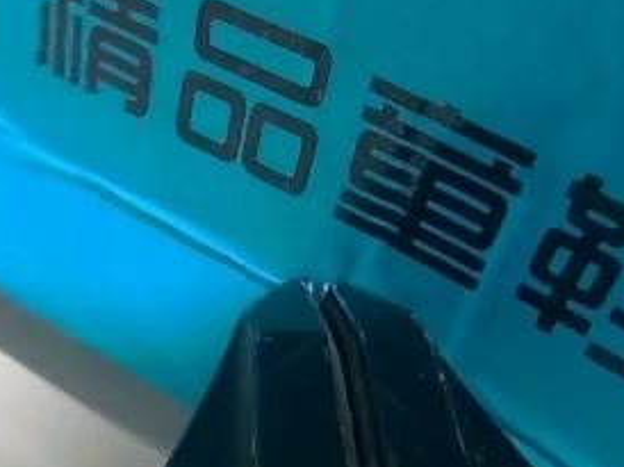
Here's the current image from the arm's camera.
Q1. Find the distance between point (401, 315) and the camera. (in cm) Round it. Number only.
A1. 9

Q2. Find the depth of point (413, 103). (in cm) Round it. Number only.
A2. 9

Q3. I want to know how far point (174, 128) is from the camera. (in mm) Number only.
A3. 101

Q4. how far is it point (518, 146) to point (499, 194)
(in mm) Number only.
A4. 5

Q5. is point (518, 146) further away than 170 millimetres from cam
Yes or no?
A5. No

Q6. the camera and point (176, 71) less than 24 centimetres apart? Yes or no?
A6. Yes

